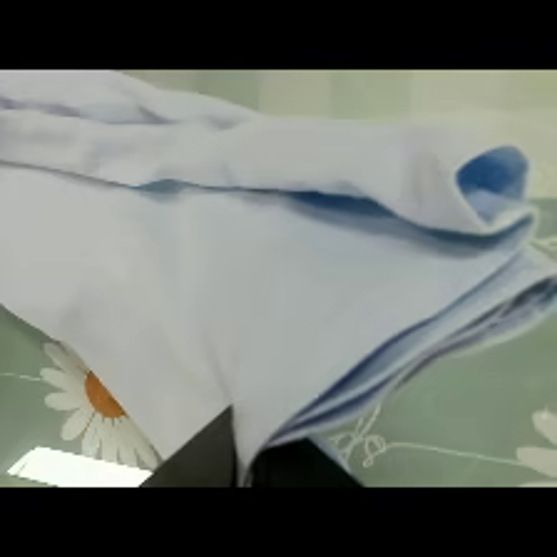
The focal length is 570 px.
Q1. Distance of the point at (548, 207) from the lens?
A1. 10.5 inches

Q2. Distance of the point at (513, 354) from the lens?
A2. 11.2 inches

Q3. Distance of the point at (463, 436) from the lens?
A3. 11.8 inches

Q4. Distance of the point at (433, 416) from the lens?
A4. 12.0 inches

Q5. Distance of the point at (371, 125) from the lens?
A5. 11.4 inches

